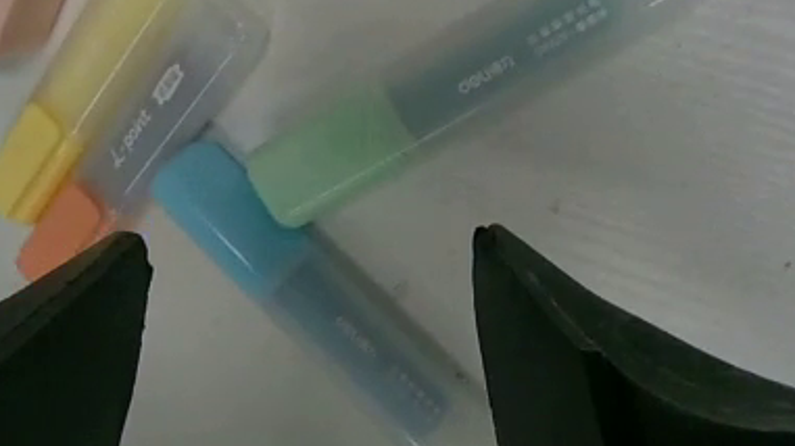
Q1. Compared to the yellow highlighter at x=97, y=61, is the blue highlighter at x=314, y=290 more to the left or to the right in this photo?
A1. Right

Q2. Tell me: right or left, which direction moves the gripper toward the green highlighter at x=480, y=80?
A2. Right

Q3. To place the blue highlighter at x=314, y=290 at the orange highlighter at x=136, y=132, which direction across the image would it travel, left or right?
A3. Left

